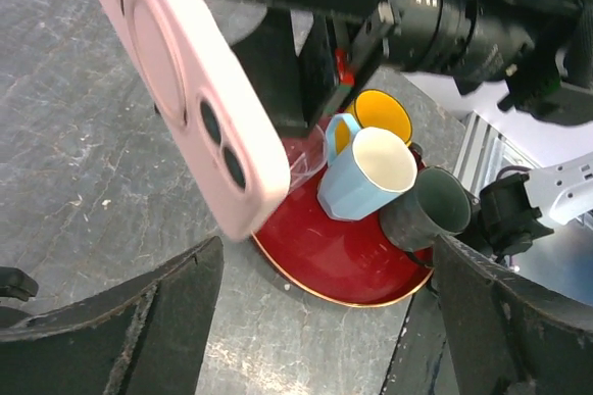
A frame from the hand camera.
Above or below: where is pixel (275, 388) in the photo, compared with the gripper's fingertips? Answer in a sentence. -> In the photo, pixel (275, 388) is below the gripper's fingertips.
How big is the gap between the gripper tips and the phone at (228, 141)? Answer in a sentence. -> From the fingertips, the distance to the phone at (228, 141) comes to 2 in.
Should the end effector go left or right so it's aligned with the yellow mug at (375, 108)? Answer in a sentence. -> Aligning the TCP with the yellow mug at (375, 108) requires a shift to the right.
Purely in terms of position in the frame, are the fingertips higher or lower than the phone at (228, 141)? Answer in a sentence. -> In the frame, the fingertips appear lower than the phone at (228, 141).
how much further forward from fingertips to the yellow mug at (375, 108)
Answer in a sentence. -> Along the tool axis, the yellow mug at (375, 108) sits beyond the tool tip by 13 in.
